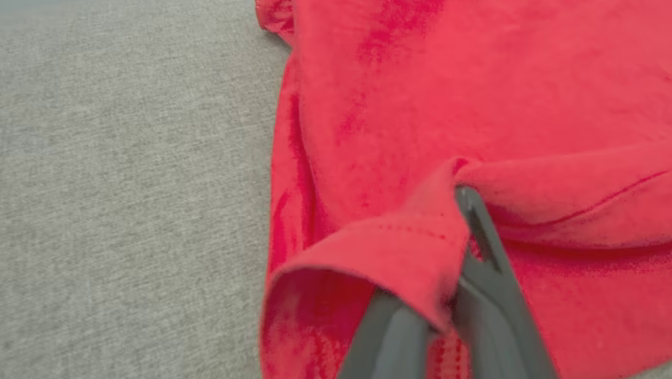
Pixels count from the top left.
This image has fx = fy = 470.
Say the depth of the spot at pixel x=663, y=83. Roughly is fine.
205 millimeters

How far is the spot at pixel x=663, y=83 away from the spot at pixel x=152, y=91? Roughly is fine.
241 millimeters

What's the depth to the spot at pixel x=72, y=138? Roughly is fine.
199 millimeters

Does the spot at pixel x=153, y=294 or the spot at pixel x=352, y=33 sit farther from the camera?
the spot at pixel x=352, y=33

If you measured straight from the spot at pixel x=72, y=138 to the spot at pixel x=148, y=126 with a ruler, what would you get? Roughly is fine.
28 millimeters

